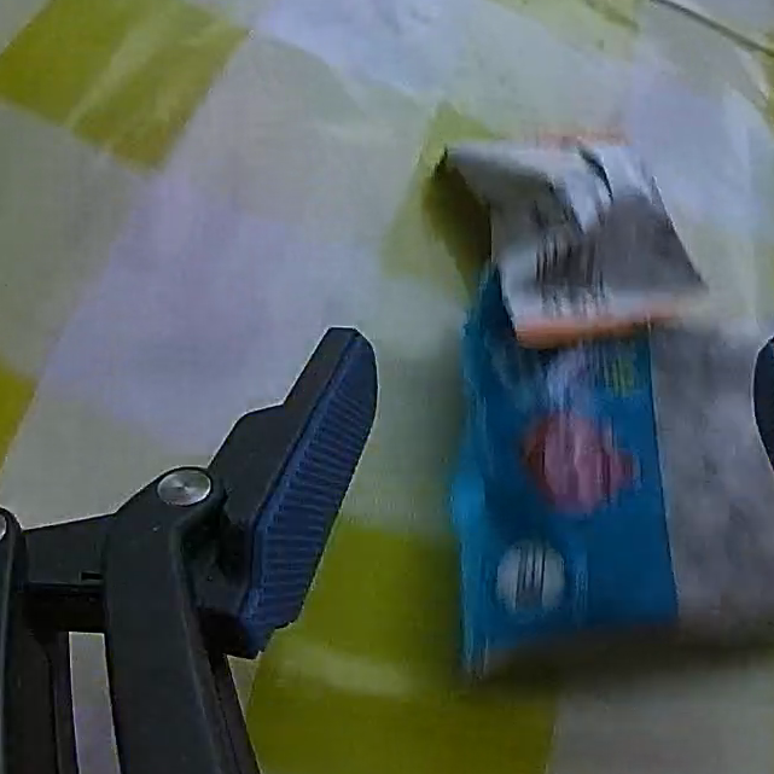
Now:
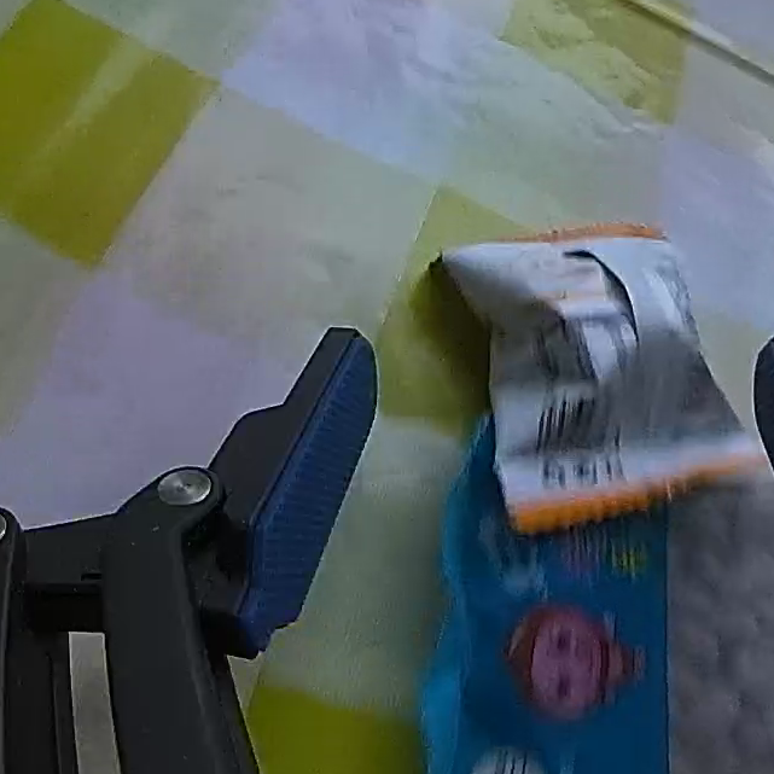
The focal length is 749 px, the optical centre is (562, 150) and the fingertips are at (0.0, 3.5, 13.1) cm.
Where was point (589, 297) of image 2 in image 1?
[570, 170]
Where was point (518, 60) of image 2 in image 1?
[498, 12]
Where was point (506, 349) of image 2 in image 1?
[504, 219]
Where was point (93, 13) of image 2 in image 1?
out of view
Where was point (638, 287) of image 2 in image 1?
[611, 166]
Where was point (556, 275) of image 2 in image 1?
[542, 157]
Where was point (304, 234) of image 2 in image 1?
[330, 141]
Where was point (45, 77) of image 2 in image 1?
[96, 27]
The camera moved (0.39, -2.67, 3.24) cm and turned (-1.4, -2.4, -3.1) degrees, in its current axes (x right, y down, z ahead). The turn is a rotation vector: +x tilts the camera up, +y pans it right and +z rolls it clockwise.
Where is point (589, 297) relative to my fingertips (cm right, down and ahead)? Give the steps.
In image 1: (570, 170)
Lens distortion: small
With the camera's turn undone = (570, 170) rotated by (1.4, 2.4, 3.1) degrees = (601, 153)
Parallax in y = 153 - 297 = -144 px
Pixels from centre = 153 - 150 = 3 px
Depth = (focal length * move down - pixels from centre * move ahead) / parallax = (749 * (-2.67) - 3 * 3.24) / (-144) = (-1999.83 - 9.72) / (-144) = -2009.55 / (-144) = 14.0 cm
Right of the camera = (x - centre x) * depth / focal length = (589 - 562) * 14.0 / 749 = 0.5 cm
Down from the camera = (y - centre y) * depth / focal length = (297 - 150) * 14.0 / 749 = 2.7 cm
From the fingertips = (right, down, depth) - fingertips = (0.5, 2.7, 14.0) - (0.0, 3.5, 13.1) = (0.5, -0.8, 0.9) cm
Between the fingers? maybe
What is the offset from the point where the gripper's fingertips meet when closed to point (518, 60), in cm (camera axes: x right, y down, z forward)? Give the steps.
In image 1: (498, 12)
Lens distortion: small
With the camera's turn undone = (498, 12) rotated by (1.4, 2.4, 3.1) degrees = (537, -9)
Parallax in y = -9 - 60 = -69 px
Pixels from centre = -9 - 150 = -159 px
Depth = (focal length * move down - pixels from centre * move ahead) / parallax = (749 * (-2.67) - (-159) * 3.24) / (-69) = (-1999.83 - (-515.16)) / (-69) = -1484.67 / (-69) = 21.5 cm
Right of the camera = (x - centre x) * depth / focal length = (518 - 562) * 21.5 / 749 = -1.3 cm
Down from the camera = (y - centre y) * depth / focal length = (60 - 150) * 21.5 / 749 = -2.6 cm
From the fingertips = (right, down, depth) - fingertips = (-1.3, -2.6, 21.5) - (0.0, 3.5, 13.1) = (-1.3, -6.1, 8.4) cm
Between the fingers? no
